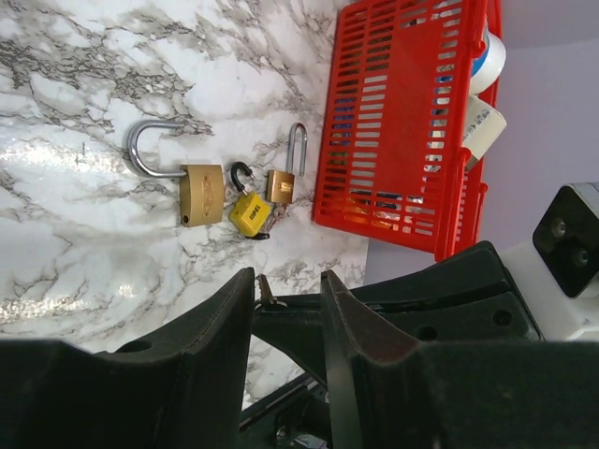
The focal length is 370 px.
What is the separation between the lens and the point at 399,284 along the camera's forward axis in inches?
7.14

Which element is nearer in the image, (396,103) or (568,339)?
(568,339)

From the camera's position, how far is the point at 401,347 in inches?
2.79

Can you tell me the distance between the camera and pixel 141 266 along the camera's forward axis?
0.361m

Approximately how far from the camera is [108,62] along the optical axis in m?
0.308

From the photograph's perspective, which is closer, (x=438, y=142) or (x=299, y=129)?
(x=438, y=142)

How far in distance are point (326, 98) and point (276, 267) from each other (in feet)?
1.003

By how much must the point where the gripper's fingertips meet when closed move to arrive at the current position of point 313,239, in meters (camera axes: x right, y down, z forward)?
(0.026, 0.001, 0.510)

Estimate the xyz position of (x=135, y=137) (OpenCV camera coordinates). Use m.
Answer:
(-0.151, -0.083, 0.331)

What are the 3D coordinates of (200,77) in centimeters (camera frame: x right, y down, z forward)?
(-11.0, -16.4, 39.5)

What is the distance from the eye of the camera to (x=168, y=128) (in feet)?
1.206

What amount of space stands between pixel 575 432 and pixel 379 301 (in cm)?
14.8

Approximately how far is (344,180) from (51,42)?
42.5 cm

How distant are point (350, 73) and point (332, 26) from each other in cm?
9.4

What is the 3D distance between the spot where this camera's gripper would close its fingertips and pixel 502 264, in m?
0.110

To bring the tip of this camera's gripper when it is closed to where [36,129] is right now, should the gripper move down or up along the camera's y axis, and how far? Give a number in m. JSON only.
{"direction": "up", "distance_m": 0.092}

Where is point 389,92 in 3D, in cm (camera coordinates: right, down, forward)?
(13.5, -21.0, 56.1)

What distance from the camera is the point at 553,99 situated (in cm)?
74.5

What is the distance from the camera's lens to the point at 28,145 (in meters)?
0.266

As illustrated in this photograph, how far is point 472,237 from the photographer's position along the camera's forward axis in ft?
2.455

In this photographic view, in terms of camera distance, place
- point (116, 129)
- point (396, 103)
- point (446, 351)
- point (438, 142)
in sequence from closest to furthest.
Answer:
point (446, 351), point (116, 129), point (438, 142), point (396, 103)

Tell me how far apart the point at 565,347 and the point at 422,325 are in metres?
0.140

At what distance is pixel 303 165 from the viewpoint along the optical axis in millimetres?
596

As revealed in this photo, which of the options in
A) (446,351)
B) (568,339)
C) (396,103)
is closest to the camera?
(446,351)

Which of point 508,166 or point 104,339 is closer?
point 104,339

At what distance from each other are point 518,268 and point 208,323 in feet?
0.551

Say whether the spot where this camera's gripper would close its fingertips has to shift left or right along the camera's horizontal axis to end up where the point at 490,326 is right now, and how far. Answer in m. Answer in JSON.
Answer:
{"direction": "right", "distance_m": 0.089}
